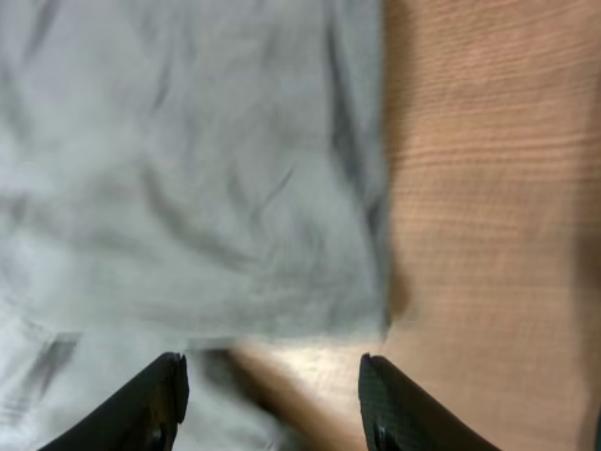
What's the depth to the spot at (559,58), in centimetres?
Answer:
13.4 centimetres
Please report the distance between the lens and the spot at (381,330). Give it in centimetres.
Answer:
18.9 centimetres
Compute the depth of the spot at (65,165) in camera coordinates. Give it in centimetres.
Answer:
25.7 centimetres
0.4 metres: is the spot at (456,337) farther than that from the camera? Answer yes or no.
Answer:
No
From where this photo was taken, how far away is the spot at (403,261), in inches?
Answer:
6.9 inches
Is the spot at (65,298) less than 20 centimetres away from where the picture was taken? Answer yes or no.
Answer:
No
